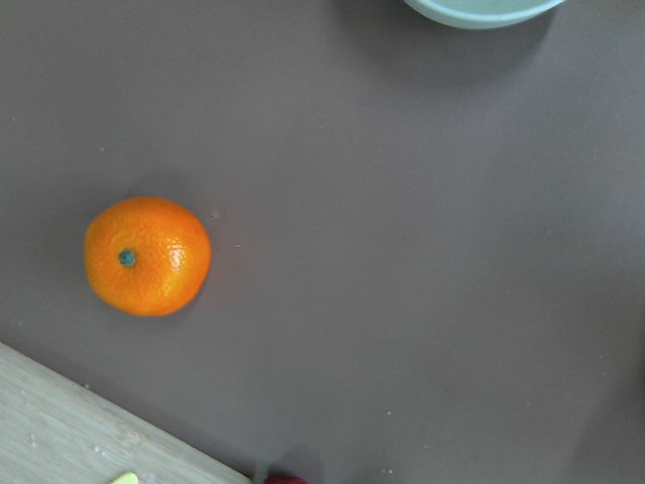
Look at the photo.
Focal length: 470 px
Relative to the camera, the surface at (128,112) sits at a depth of 315 mm.
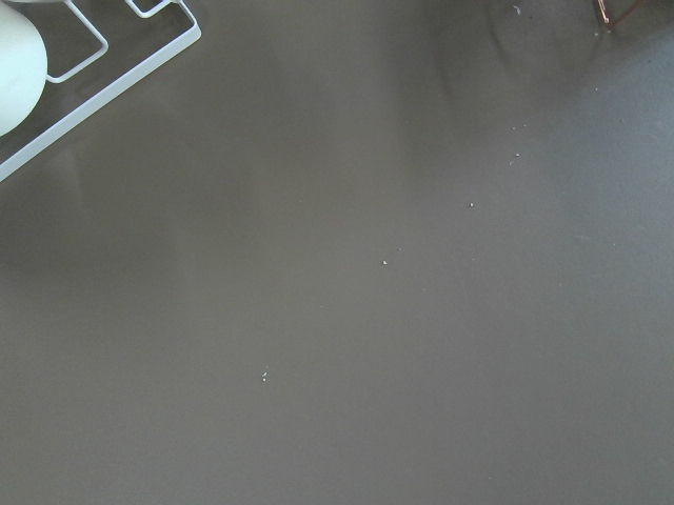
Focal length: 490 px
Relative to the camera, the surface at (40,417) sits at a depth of 316 mm.
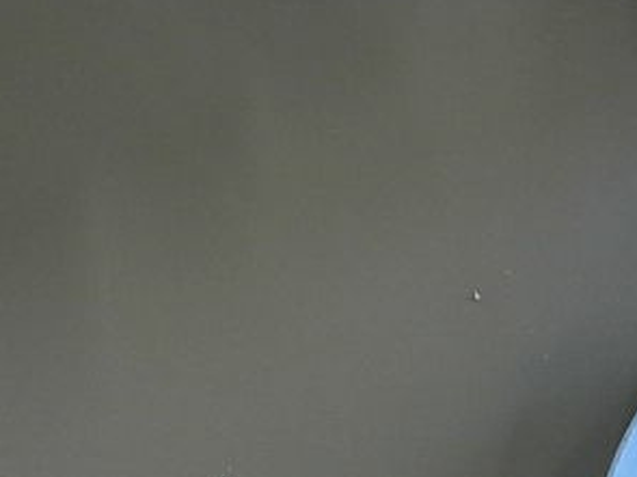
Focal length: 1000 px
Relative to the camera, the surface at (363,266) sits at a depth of 359 mm.
